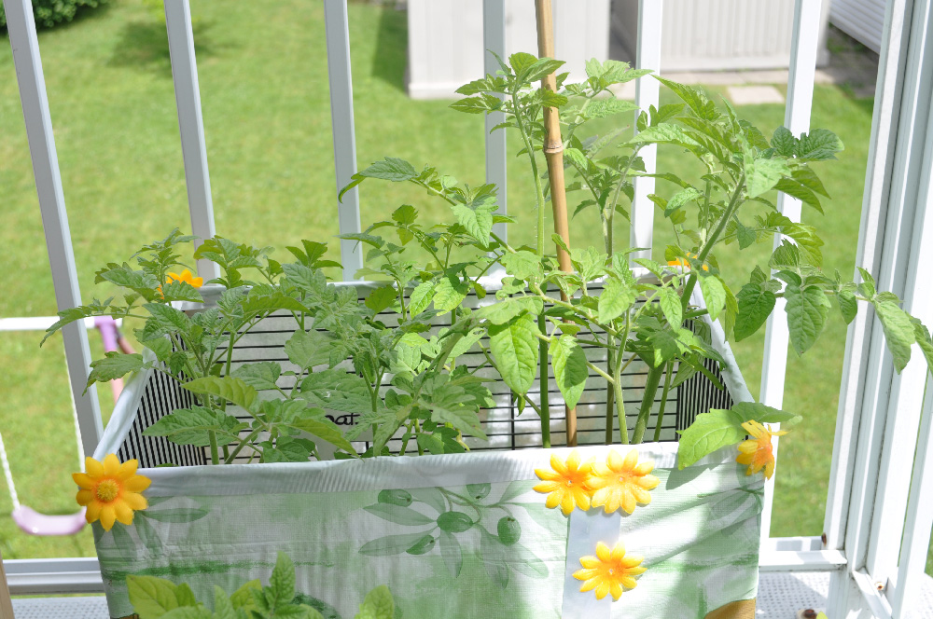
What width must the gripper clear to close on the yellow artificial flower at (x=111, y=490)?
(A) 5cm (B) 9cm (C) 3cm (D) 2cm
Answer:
A
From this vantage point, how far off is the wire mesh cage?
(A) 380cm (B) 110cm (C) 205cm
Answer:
B
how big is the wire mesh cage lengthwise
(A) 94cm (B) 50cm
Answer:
B
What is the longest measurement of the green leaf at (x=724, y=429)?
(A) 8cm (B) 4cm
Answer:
A
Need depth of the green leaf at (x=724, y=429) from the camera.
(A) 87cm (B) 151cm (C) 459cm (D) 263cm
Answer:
A
